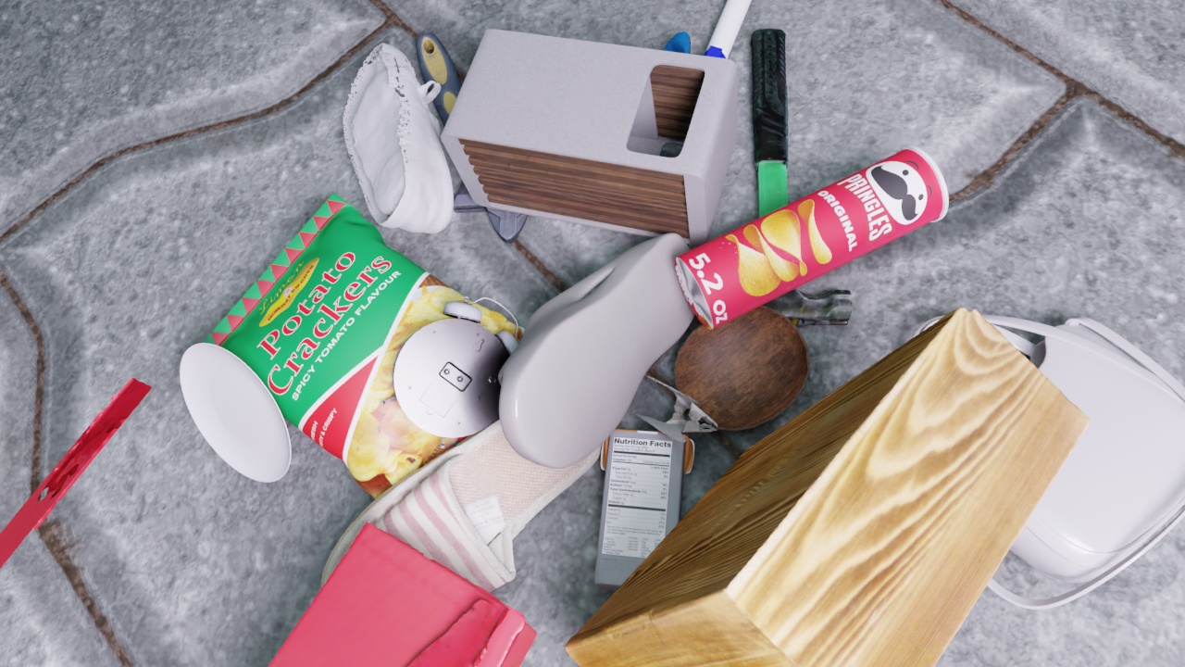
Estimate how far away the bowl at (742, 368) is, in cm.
72.7
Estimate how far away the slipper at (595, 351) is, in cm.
70.3
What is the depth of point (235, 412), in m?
0.73
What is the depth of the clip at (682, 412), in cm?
69.0
